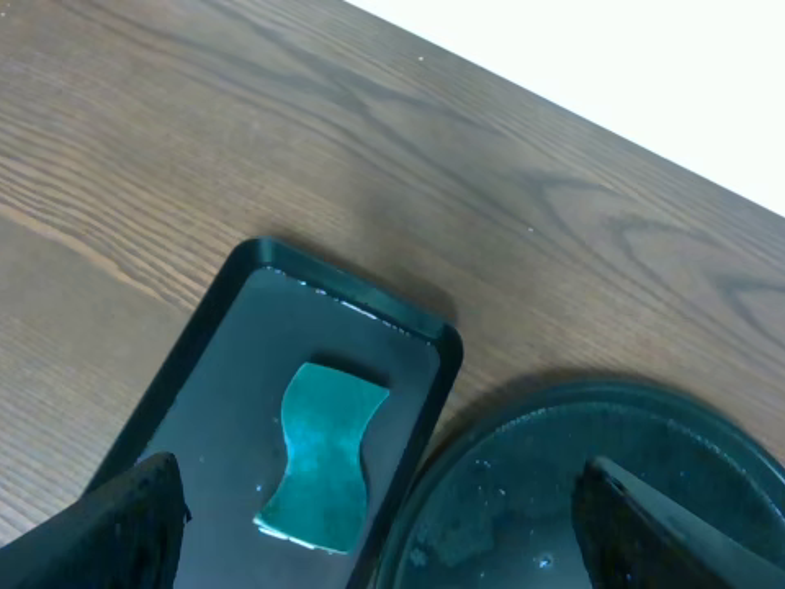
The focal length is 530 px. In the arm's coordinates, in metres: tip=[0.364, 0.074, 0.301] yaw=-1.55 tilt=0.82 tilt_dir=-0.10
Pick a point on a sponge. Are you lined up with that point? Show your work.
Sponge: at (322, 454)
Going straight down, the gripper lands at: (319, 487)
Error right in the image ≈ 0.000 m
Error up in the image ≈ 0.022 m
Image right, in the arm's axes = (cos(yaw), sin(yaw)) = (cos(-1.55), sin(-1.55)) = (0.021, -1.000)
Image up, in the arm's axes = (-sin(yaw), cos(yaw)) = (1.000, 0.021)
Move = error right × image right + error up × image up = 0.000 × (0.021, -1.000) + 0.022 × (1.000, 0.021) = (0.022, 0.000) m
Target = tip + move = (0.364, 0.074) + (0.022, 0.000) = (0.386, 0.074) m
Distance to move = √(0.022² + 0.000²) = 0.022 m
Lined up (within 0.02 m)? 0.022 ≥ 0.02, so no
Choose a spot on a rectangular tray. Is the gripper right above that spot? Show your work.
Rectangular tray: at (206, 393)
Going straight down, the gripper lands at: (319, 487)
Error right in the image ≈ -0.087 m
Error up in the image ≈ 0.065 m
Image right, in the arm's axes = (cos(yaw), sin(yaw)) = (cos(-1.55), sin(-1.55)) = (0.021, -1.000)
Image up, in the arm's axes = (-sin(yaw), cos(yaw)) = (1.000, 0.021)
Move = error right × image right + error up × image up = -0.087 × (0.021, -1.000) + 0.065 × (1.000, 0.021) = (0.063, 0.088) m
Target = tip + move = (0.364, 0.074) + (0.063, 0.088) = (0.427, 0.162) m
Distance to move = √(0.063² + 0.088²) = 0.108 m
Lined up (within 0.02 m)? 0.108 ≥ 0.02, so no
